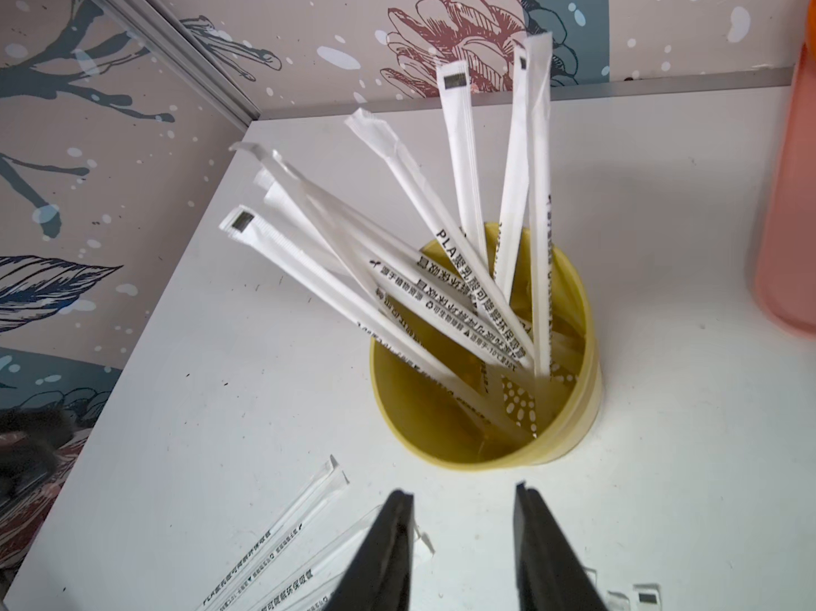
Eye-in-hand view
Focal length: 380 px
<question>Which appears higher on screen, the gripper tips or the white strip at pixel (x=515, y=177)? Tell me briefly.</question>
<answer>The white strip at pixel (x=515, y=177) is higher in the shot.</answer>
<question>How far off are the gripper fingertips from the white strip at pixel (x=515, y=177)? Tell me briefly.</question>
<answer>The white strip at pixel (x=515, y=177) is located 12.7 cm from the end effector's fingertips.</answer>
